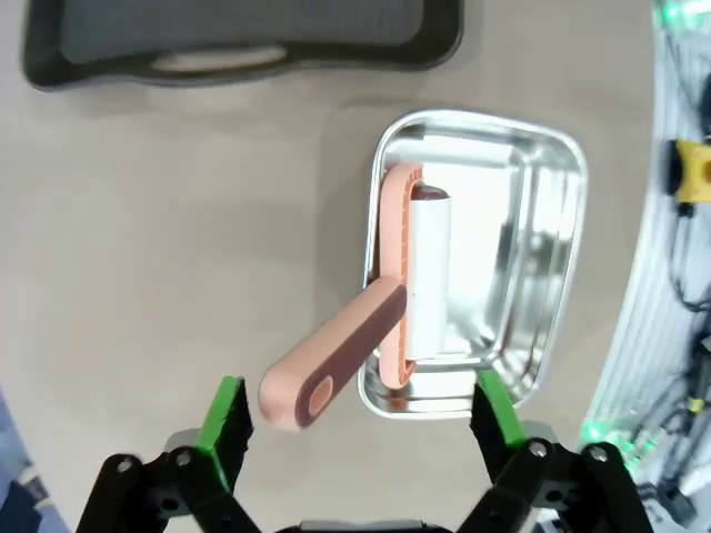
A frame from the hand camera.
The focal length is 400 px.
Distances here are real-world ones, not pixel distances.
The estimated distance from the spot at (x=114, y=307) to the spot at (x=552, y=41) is 37.4 centimeters.
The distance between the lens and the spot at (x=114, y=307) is 26.4 centimeters.
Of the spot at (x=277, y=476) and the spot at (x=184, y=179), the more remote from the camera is the spot at (x=277, y=476).
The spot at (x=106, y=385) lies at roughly 28.5 centimeters from the camera.
